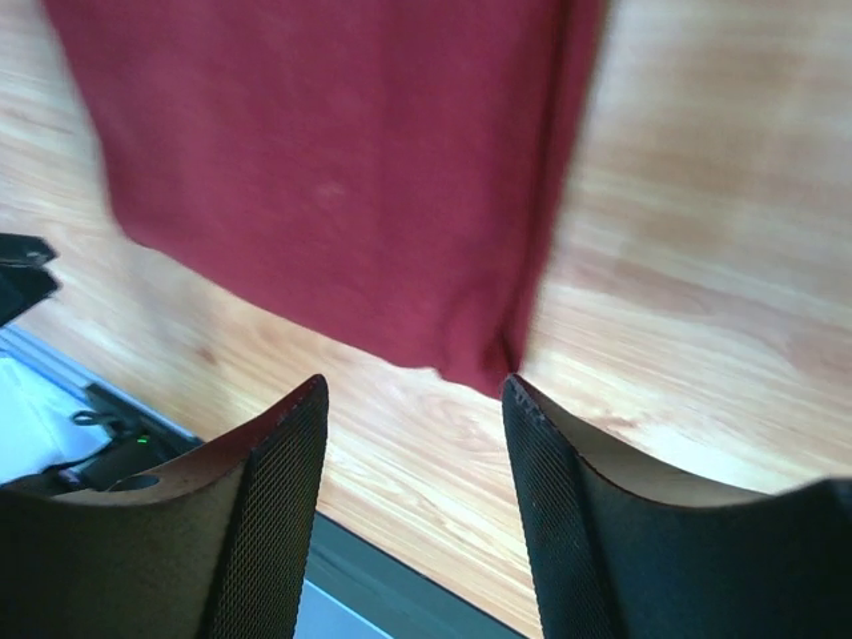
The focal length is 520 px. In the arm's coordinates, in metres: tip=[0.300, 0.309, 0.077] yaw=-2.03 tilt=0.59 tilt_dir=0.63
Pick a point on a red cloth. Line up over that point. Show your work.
Red cloth: at (348, 160)
Spot straight below the gripper: (482, 313)
Offset right in the picture ≈ -0.052 m
Offset up in the picture ≈ 0.046 m
Picture right, in the arm's axes = (cos(yaw), sin(yaw)) = (cos(-2.03), sin(-2.03)) = (-0.443, -0.896)
Picture up, in the arm's axes = (-sin(yaw), cos(yaw)) = (0.896, -0.443)
Move = offset right × picture right + offset up × picture up = -0.052 × (-0.443, -0.896) + 0.046 × (0.896, -0.443) = (0.064, 0.026) m
Goal = tip + move = (0.300, 0.309) + (0.064, 0.026) = (0.364, 0.335) m
Distance to move = √(0.064² + 0.026²) = 0.069 m
Lined up to begin with (within 0.02 m)? 0.069 ≥ 0.02, so no
